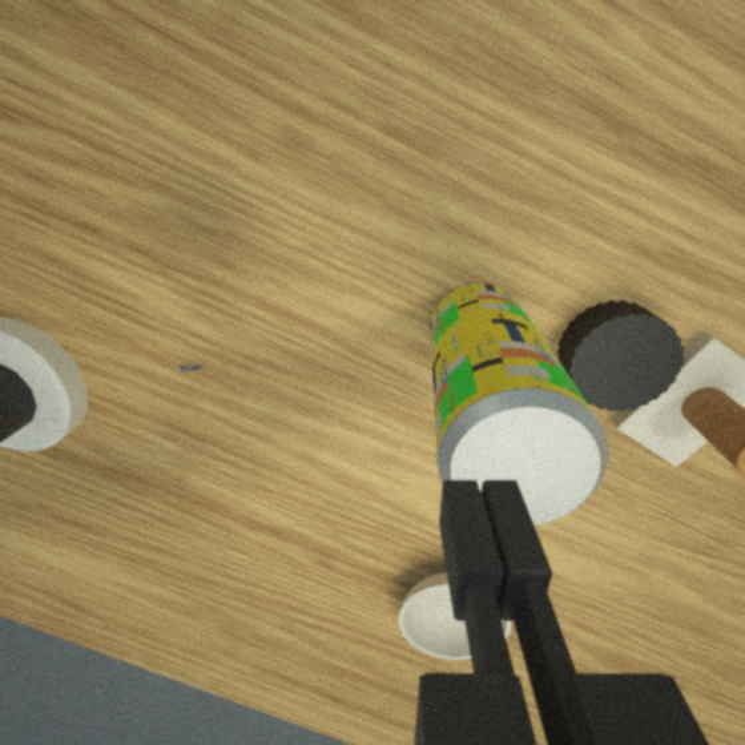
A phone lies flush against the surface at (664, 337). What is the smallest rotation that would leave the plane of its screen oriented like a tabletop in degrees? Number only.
0

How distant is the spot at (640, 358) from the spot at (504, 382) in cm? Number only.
13.7

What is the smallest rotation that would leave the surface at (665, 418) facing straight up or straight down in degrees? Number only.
0

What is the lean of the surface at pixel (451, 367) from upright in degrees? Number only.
0

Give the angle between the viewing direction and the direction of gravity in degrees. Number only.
26

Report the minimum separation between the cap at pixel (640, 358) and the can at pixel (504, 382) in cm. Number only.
2.1

